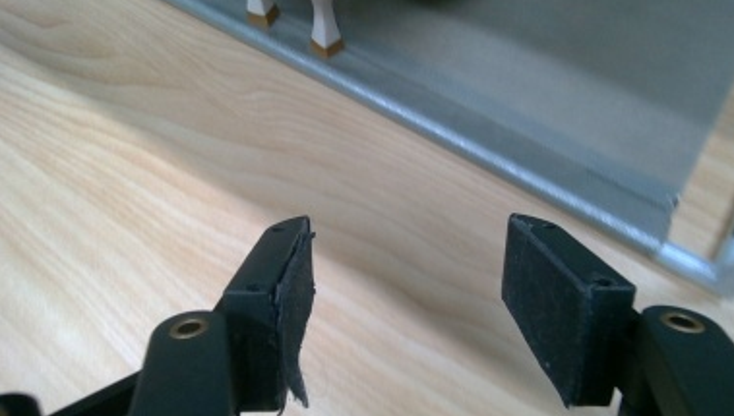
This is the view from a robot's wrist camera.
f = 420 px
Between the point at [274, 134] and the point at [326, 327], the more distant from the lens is the point at [274, 134].
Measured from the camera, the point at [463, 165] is 0.224m away.
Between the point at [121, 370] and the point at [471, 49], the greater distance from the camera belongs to the point at [471, 49].
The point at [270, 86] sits 0.255m from the camera.
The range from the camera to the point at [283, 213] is 0.219m.
